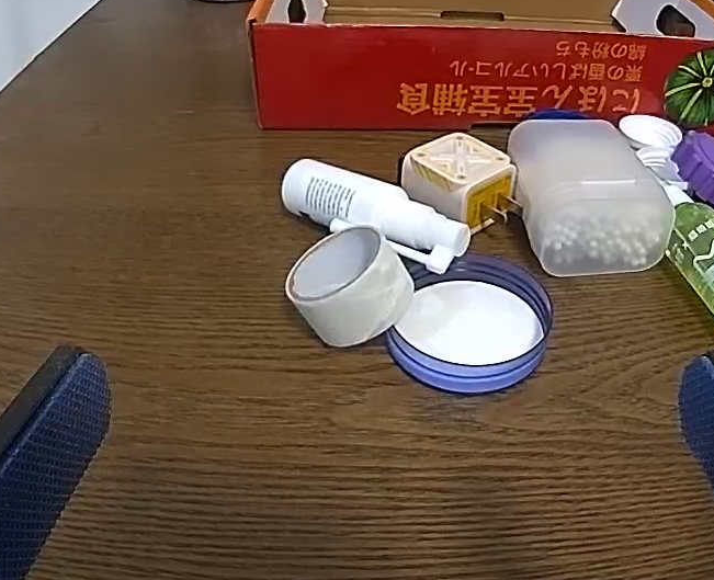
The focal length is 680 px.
Measure how far pixel (353, 97) and pixel (619, 548) are from each other. Measure in m. Digits only.
Answer:
0.288
How far is pixel (548, 206) from me, looking through this camera, in m? Digits only.
Answer:
0.281
delta depth pixel (353, 97) vs pixel (677, 500), in m? Digits only.
Answer:
0.177
Depth to pixel (244, 13), please. Measure in m. Digits only.
Answer:
0.571
